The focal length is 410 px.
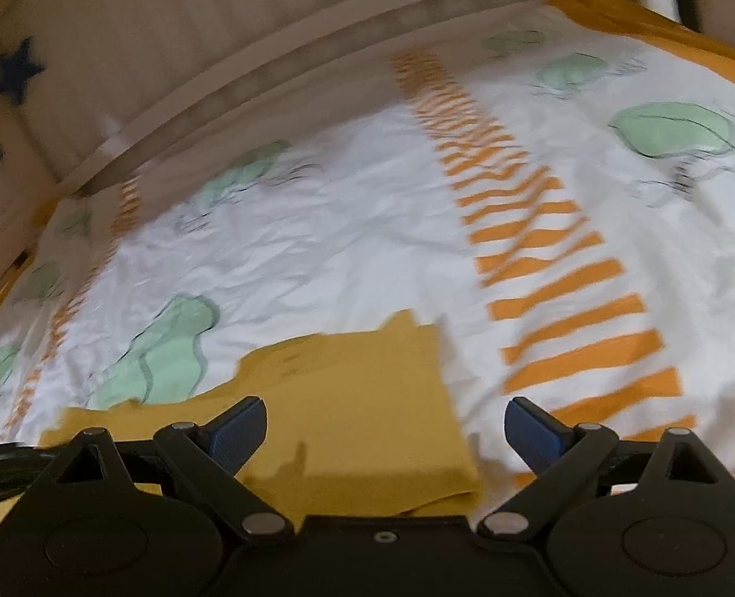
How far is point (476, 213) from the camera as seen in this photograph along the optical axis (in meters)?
0.341

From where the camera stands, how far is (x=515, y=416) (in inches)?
4.66

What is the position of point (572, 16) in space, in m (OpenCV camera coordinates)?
(0.406, -0.576, 0.611)

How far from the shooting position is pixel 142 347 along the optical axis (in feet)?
1.475

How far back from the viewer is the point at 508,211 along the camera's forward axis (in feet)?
1.070

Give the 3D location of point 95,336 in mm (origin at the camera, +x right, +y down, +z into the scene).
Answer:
(-437, 59, 554)

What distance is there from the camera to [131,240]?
32.04 inches

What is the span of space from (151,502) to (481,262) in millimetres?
274

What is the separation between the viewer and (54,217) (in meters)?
0.948

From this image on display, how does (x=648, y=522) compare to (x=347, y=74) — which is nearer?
(x=648, y=522)

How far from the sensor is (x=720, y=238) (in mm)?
203

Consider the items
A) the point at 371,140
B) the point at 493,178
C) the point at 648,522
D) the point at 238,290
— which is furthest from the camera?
the point at 371,140

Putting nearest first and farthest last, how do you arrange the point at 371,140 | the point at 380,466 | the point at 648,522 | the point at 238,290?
the point at 648,522
the point at 380,466
the point at 238,290
the point at 371,140

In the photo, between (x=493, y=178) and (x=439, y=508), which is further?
(x=493, y=178)

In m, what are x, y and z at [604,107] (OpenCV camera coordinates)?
(0.272, -0.223, 0.381)

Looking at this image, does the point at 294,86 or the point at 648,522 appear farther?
the point at 294,86

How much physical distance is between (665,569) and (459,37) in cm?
98.2

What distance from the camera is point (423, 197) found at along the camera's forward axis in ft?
1.279

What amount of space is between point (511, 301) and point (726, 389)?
0.150 metres

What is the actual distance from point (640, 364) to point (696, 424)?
0.048m

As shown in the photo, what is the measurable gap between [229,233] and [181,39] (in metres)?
0.730

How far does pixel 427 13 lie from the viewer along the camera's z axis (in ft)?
2.653

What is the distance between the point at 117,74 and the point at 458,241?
3.803 ft
